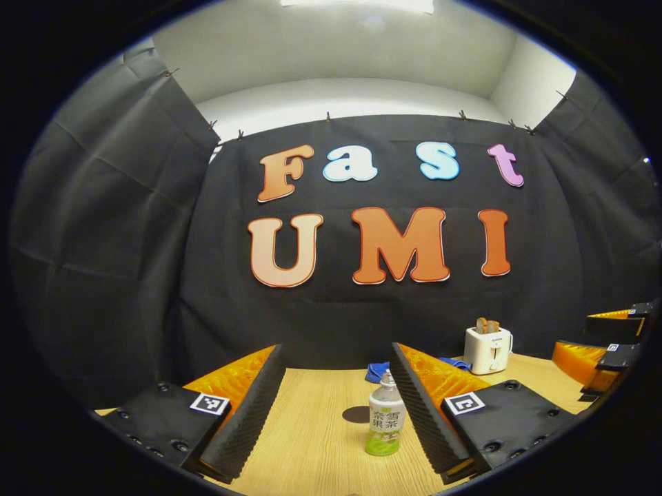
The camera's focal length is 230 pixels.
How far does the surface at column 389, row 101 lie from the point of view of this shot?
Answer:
About 104.8 centimeters
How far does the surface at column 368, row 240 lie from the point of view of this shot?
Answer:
About 75.8 centimeters
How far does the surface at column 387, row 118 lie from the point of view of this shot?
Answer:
About 93.5 centimeters
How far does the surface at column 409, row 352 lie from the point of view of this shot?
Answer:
About 11.7 centimeters
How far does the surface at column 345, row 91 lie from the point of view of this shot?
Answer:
About 108.5 centimeters
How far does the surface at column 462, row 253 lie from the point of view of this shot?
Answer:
About 71.4 centimeters
